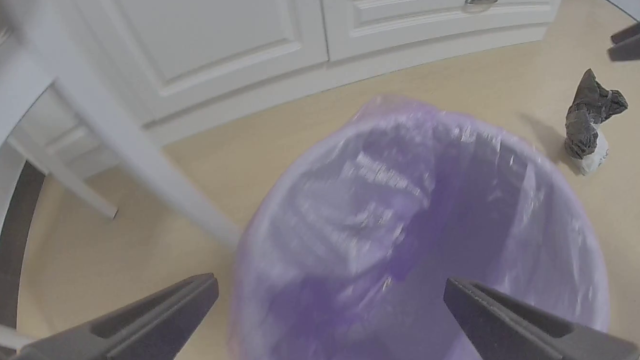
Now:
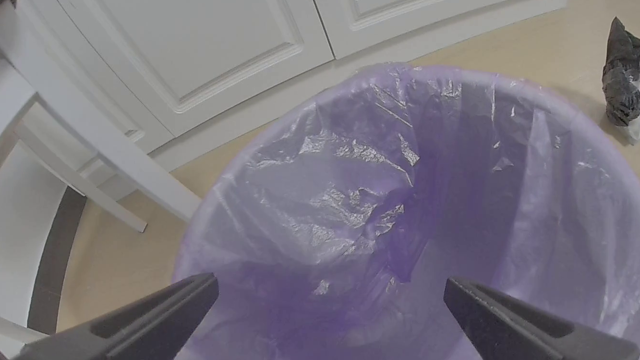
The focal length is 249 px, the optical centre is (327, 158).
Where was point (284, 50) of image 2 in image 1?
[282, 46]
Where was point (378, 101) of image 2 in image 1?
[408, 136]
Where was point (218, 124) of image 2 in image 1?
[202, 110]
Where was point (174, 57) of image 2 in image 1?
[168, 37]
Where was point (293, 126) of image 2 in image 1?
[335, 150]
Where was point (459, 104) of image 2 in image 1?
[472, 148]
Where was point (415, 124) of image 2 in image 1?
[436, 159]
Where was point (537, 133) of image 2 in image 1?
[528, 180]
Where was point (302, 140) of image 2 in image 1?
[343, 164]
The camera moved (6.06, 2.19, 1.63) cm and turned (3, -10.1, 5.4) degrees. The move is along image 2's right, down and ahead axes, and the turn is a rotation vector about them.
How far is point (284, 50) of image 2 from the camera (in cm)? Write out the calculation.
In image 1: (282, 46)
Lens distortion: too large to triangulate
Estimated depth ≈ 46.2 cm
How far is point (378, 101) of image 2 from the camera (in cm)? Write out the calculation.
In image 1: (408, 136)
Lens distortion: small
With the camera's turn undone = (408, 136) rotated by (-3, 10.1, -5.4) degrees = (457, 138)
Disparity in x = 457 − 378 = 79 px
Pixels from centre = 457 − 327 = 130 px
Depth = (focal length × move right − pixels from centre × move ahead) ÷ disparity = (249 × 6.06 − 130 × 1.63) ÷ 79 = (1508.94 − 211.9) ÷ 79 = 1297.04 ÷ 79 = 16.4 cm
